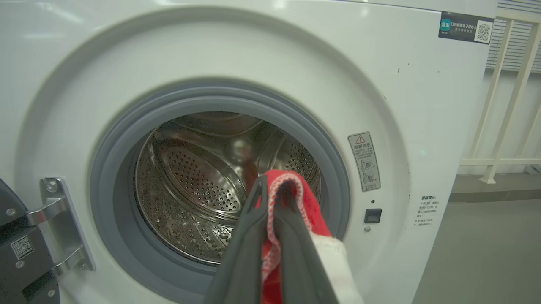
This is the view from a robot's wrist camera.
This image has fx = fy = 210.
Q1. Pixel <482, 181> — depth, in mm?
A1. 1379

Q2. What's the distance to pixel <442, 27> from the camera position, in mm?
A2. 201

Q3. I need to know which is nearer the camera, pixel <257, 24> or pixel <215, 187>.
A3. pixel <257, 24>

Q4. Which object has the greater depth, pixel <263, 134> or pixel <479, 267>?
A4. pixel <479, 267>

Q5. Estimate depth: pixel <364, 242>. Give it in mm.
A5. 305

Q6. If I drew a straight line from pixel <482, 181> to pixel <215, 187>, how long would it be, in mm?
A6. 1801

